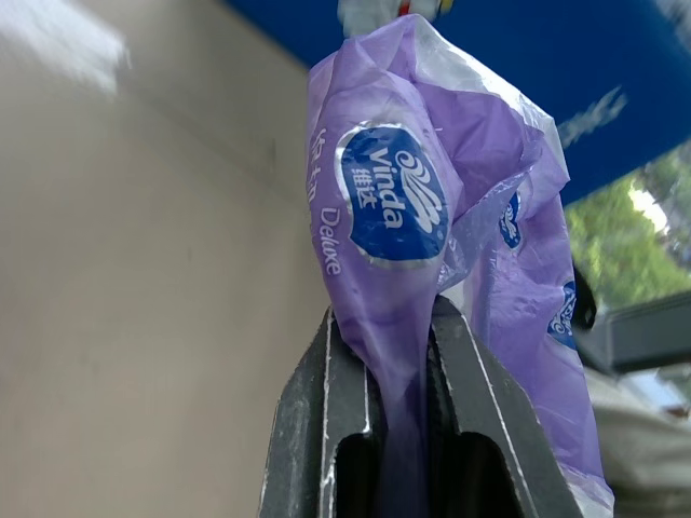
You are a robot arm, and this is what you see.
Euclidean distance the surface at 389,219 to the surface at 444,225 (centimetres)	1
distance between the purple tissue pack at 431,216 and the surface at 444,349 (centimetres)	2
closest to lens, the surface at 463,375 or the surface at 582,417	surface at 463,375
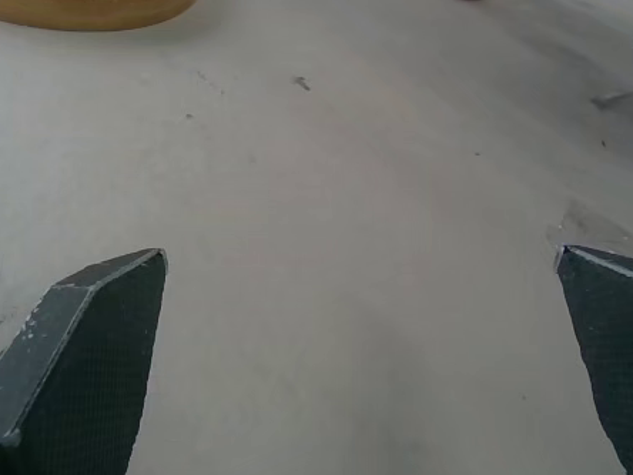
Euclidean distance the surface at 493,84 to the surface at 4,317 (centimetres)	23
distance between the surface at 0,237 and the surface at 300,331 (centimetres)	7
closest to lens, the surface at 300,331 or the surface at 331,208	surface at 300,331
